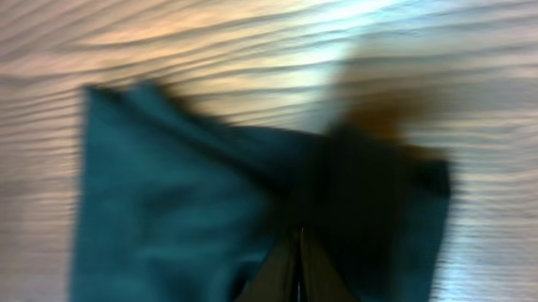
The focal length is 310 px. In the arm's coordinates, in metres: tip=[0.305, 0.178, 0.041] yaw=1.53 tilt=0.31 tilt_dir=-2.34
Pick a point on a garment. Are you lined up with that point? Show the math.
Garment: at (203, 188)
Where the gripper would land: (321, 187)
Offset right in the image: about -0.059 m
Offset up in the image: about -0.005 m
Image right, in the arm's axes = (cos(yaw), sin(yaw)) = (cos(1.53), sin(1.53)) = (0.041, 0.999)
Image up, in the arm's axes = (-sin(yaw), cos(yaw)) = (-0.999, 0.041)
Move = offset right * image right + offset up * image up = -0.059 * (0.041, 0.999) + (-0.005) * (-0.999, 0.041) = (0.003, -0.059) m
New position = tip + move = (0.305, 0.178) + (0.003, -0.059) = (0.308, 0.119) m
Distance to move = sqrt(0.003^2 + (-0.059)^2) = 0.059 m
Lined up (within 0.02 m)? 0.059 >= 0.02, so no
